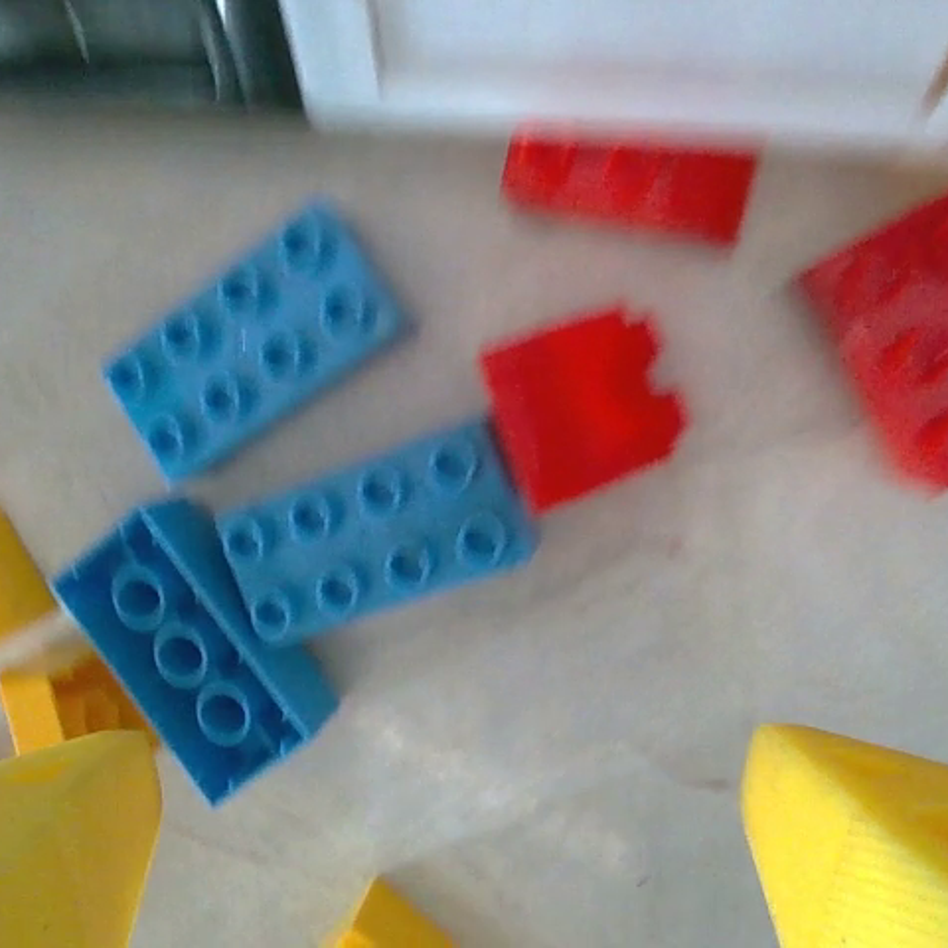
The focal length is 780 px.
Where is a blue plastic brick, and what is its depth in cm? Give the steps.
Position in the image: (301, 311)
Edges: (138, 429), (367, 261)
Span in the image = sqrt((367 - 138)^2 + (429 - 261)^2) = 284 px
Physical span: about 6.2 cm
Depth = focal length * physical span / span in the image = 780 * 6.2 / 284 = 17.0 cm
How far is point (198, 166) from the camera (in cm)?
18.2
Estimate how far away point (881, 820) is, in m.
0.066
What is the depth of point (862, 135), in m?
0.125
